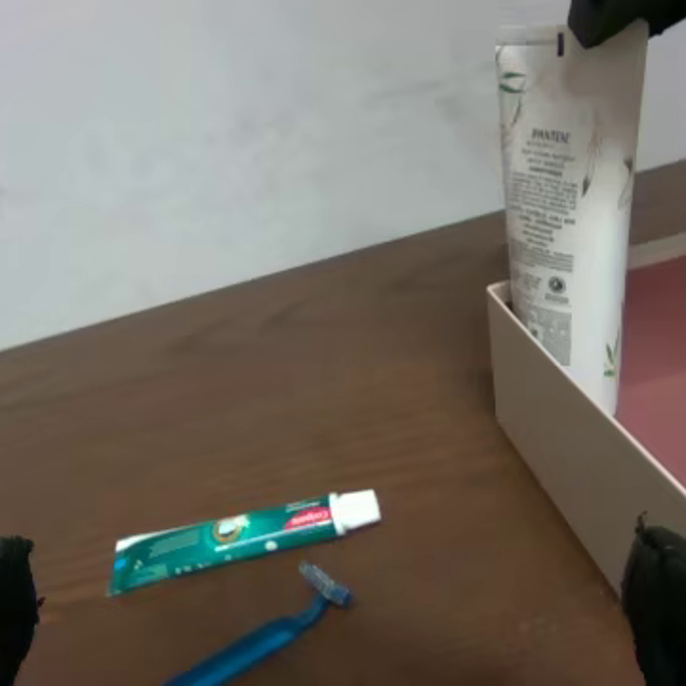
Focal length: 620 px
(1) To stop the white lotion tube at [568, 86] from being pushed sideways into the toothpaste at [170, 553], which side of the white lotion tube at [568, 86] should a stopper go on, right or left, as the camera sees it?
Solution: left
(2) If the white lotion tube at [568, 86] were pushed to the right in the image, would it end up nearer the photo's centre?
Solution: no
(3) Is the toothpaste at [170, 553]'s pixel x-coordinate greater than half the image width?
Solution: no
